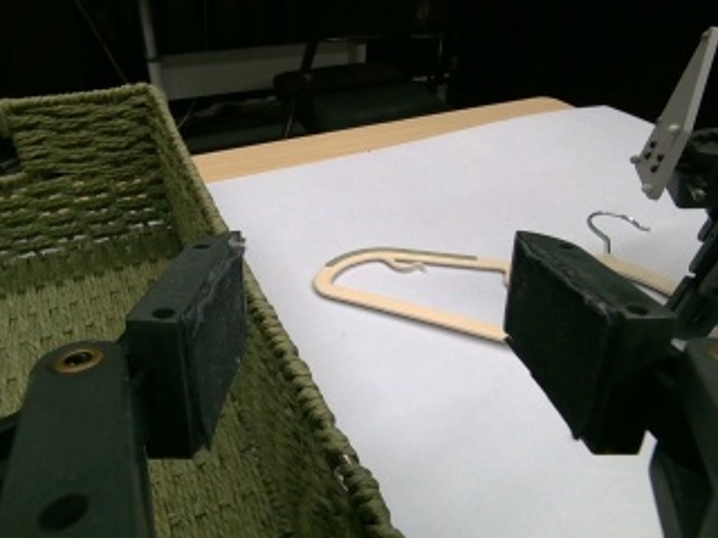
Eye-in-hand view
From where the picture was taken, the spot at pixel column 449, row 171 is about 51 centimeters away.
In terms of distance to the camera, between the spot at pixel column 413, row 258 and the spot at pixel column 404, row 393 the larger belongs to the spot at pixel column 413, row 258.
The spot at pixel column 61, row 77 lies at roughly 164 centimeters from the camera.
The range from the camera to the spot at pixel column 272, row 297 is 34 centimeters.
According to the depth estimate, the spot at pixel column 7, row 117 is 30 centimeters from the camera.
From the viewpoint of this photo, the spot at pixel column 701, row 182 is 27 centimeters away.
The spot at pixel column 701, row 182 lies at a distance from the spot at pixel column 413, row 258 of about 19 centimeters.
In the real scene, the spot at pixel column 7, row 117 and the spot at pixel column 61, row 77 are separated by 166 centimeters, point to point.
